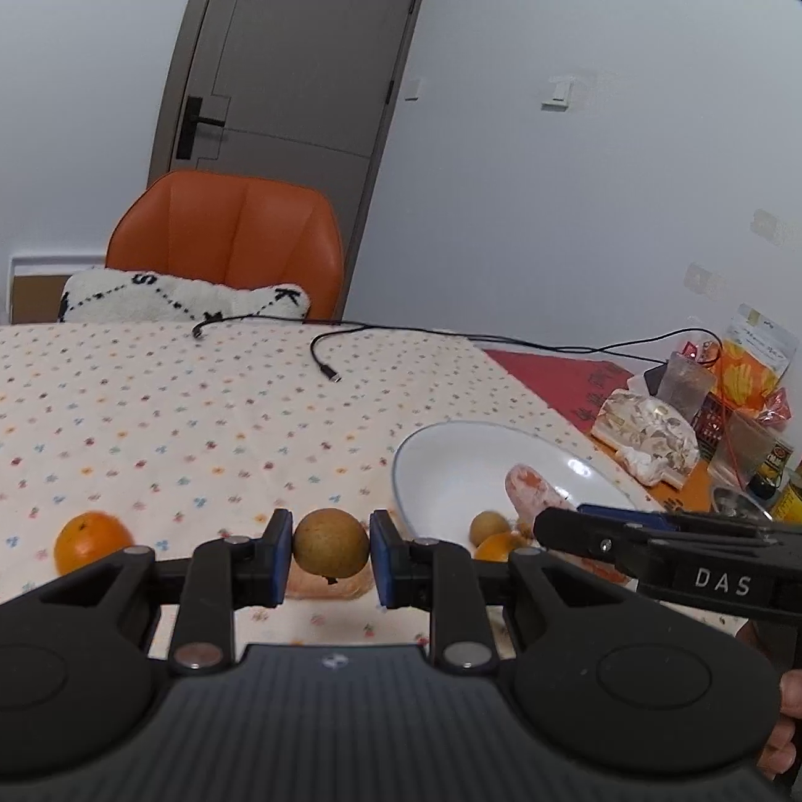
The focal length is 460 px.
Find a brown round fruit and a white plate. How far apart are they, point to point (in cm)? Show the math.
Brown round fruit: pixel (329, 538), depth ≈ 13.5 cm
White plate: pixel (449, 469), depth ≈ 32.9 cm
Gap in the image plane ≈ 8.6 cm
Depth gap = 32.9 - 13.5 = 19.4 cm
Distance = √(gap in the image plane² + depth gap²) = √(8.6² + 19.4²) = 21.2 cm
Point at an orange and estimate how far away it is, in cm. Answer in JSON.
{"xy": [89, 535], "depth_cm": 18.4}
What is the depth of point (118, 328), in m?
0.456
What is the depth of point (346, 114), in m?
1.520
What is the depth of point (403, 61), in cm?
145.4
